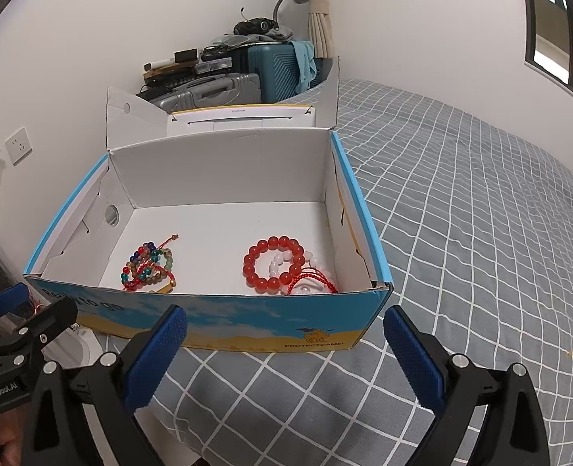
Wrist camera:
Do you think the spot at pixel (247, 336) or the spot at pixel (95, 226) is closer to the camera?
the spot at pixel (247, 336)

If you measured from the camera, would the spot at pixel (400, 242) or the spot at pixel (187, 432) be closer?
the spot at pixel (187, 432)

Give me the range from the camera to the spot at pixel (286, 251). (in cm)
29.3 cm

The spot at pixel (329, 257) is how far from the camera in cm?
29.3 cm

What's the z-distance of the spot at pixel (189, 438) from the camera in cm?
15.7 cm

need distance the spot at pixel (400, 242) to the spot at pixel (247, 336)
(in cm)
24.0 cm

I'd like to know the distance between the spot at pixel (286, 251) and the spot at pixel (329, 257). (in cm)
5.3 cm

